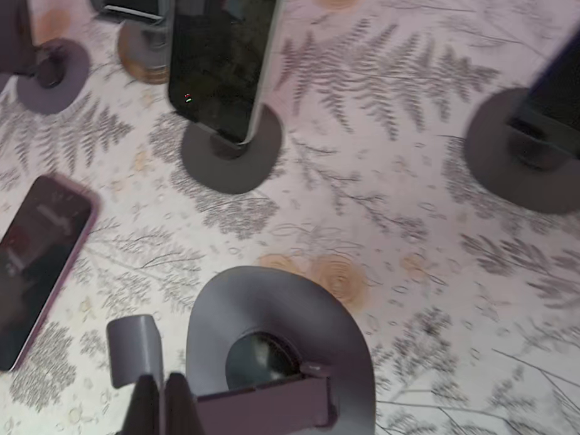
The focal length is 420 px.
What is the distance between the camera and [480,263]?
0.327 m

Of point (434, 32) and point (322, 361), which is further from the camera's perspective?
point (434, 32)

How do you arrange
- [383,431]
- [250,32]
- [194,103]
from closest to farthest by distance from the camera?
[250,32], [194,103], [383,431]

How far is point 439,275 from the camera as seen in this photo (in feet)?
1.067

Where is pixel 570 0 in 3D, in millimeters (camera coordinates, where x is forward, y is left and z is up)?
(373, -199, 155)

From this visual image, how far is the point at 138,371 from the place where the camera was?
0.102m

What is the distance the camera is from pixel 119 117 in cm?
35.8

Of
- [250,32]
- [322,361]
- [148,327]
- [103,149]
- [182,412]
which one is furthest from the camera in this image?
[103,149]

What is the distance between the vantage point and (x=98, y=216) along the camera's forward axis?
335mm

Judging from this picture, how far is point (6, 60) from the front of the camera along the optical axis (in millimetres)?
298

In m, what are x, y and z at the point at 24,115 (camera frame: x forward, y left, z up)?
(0.361, 0.260, 0.092)

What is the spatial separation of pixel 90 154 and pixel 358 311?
246mm

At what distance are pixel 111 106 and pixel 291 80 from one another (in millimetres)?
165

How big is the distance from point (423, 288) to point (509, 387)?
0.209 ft

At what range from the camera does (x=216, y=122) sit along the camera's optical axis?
28.2 centimetres

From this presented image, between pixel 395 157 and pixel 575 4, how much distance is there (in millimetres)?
170

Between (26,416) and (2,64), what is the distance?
0.270 m

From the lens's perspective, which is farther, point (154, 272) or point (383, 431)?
point (154, 272)

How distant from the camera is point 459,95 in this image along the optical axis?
35.5 cm

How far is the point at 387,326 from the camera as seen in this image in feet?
1.041

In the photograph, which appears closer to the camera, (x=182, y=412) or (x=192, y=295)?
(x=182, y=412)

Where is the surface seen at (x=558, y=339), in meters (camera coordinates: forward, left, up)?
(0.317, -0.148, -0.063)

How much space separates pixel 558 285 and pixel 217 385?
0.228 metres
